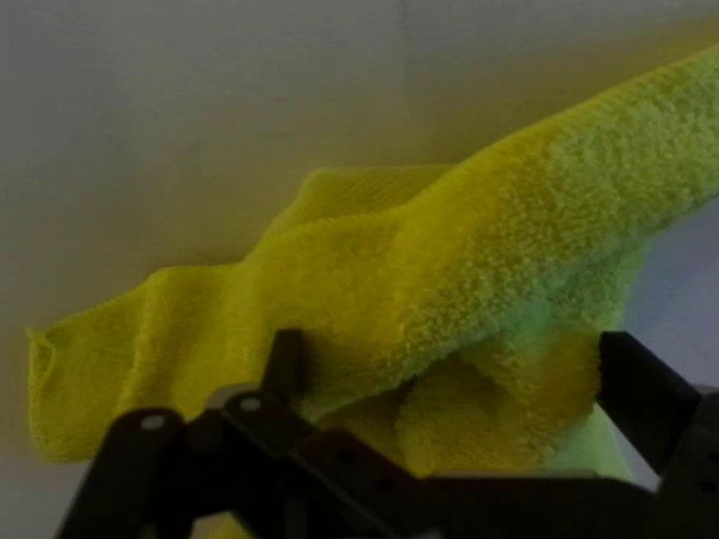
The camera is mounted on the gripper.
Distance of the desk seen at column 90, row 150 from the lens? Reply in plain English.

I'd say 18.4 centimeters.

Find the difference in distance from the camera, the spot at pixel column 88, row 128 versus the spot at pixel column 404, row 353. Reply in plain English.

The spot at pixel column 88, row 128 is farther by 4.1 centimeters.

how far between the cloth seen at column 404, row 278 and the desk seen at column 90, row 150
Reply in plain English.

Around 11.9 centimeters.

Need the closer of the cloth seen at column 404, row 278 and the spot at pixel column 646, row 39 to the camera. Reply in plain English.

The cloth seen at column 404, row 278 is nearer.

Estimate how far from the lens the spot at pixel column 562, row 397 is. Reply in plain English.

The spot at pixel column 562, row 397 sits about 15.8 centimeters away.

